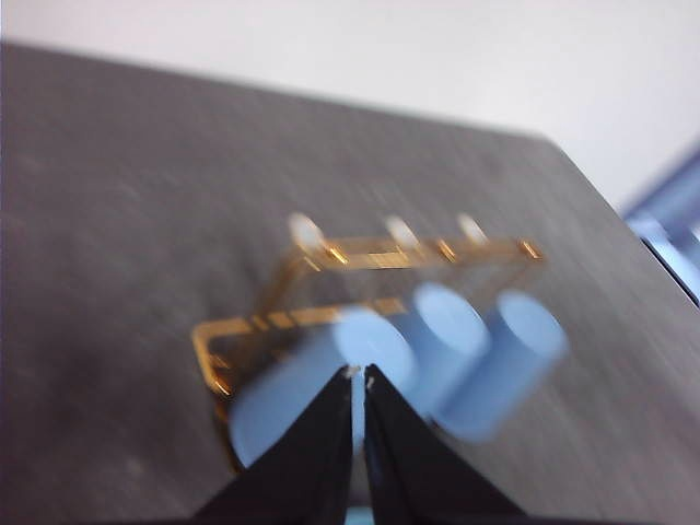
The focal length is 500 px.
As the crow flies, the surface at column 3, row 307 to the surface at column 43, row 490 is 136 millimeters.
The distance from the camera to the surface at column 171, row 488 is 333 millimeters.
The camera is separated from the surface at column 62, row 101 by 514 millimeters.
In camera coordinates, the surface at column 3, row 307 has a depth of 358 millimeters.
Seen from the camera, the surface at column 440, row 83 lies at a depth of 828 millimeters.
Straight-line distance, the surface at column 440, row 83 to the surface at column 62, row 101: 557 millimeters.
